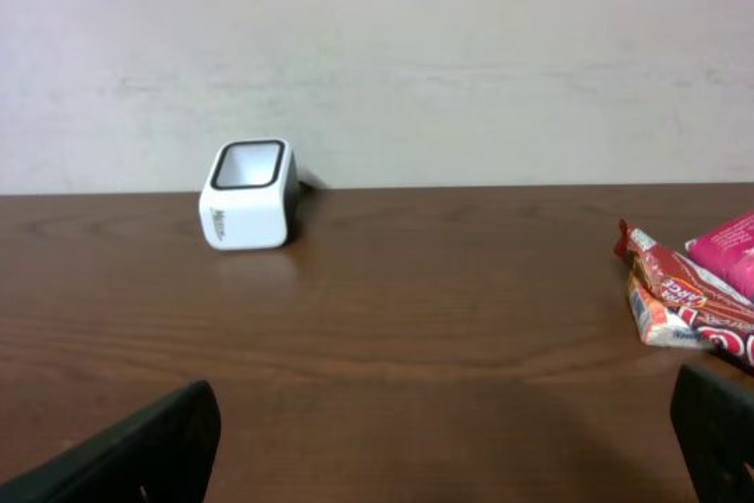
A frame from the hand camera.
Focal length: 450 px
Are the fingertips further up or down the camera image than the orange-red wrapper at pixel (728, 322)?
down

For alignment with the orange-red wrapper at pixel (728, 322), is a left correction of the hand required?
no

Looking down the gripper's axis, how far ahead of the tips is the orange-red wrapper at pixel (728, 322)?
19.5 centimetres

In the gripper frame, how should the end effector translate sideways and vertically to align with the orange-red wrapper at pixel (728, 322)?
right 20.4 centimetres / down 10.5 centimetres

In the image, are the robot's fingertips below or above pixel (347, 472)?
above

